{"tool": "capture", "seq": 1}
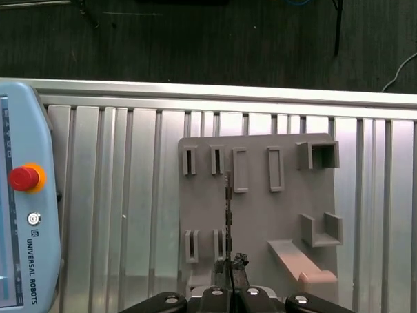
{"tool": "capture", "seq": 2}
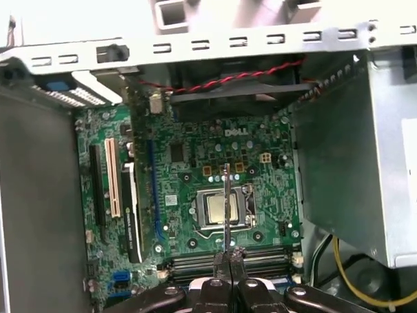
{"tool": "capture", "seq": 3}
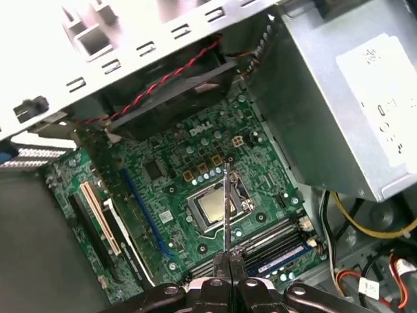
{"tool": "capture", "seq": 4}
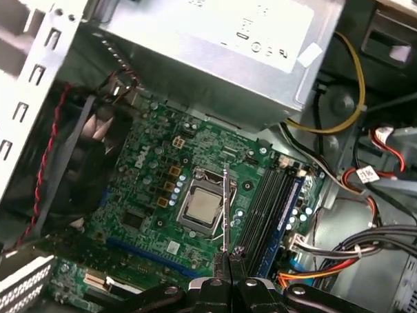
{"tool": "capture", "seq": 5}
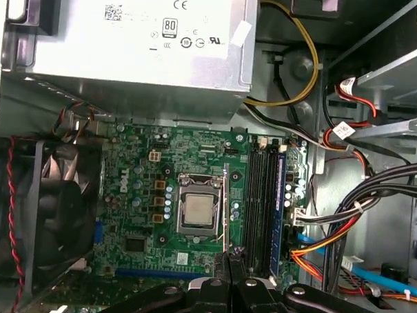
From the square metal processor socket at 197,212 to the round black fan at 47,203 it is 15.2 centimetres.
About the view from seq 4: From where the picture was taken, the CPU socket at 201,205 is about 29.9 centimetres away.
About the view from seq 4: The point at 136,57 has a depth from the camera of 19.6 centimetres.
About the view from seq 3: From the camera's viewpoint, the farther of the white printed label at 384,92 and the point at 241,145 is the point at 241,145.
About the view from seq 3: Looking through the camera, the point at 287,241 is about 30.3 centimetres away.
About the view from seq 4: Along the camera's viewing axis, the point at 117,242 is 29.6 centimetres out.
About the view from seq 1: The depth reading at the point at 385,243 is 36.7 centimetres.
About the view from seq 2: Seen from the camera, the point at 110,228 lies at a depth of 30.7 centimetres.
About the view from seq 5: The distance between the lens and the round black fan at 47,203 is 18.1 centimetres.
